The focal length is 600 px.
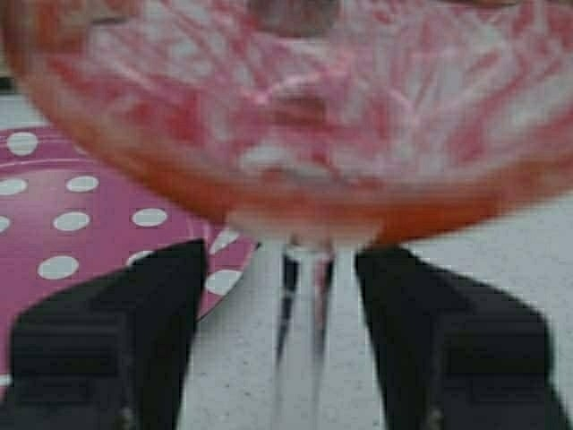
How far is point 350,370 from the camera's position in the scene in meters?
0.187

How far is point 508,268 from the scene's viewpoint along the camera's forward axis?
0.781 feet

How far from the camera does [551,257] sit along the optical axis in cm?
24.6

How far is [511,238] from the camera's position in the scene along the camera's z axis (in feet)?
0.845

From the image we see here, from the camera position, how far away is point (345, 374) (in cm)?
18.6

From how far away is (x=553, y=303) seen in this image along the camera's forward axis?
21.9 cm

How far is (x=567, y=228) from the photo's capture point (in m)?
0.266

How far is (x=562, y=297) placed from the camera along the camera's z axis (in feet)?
0.731

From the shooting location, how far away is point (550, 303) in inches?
8.64
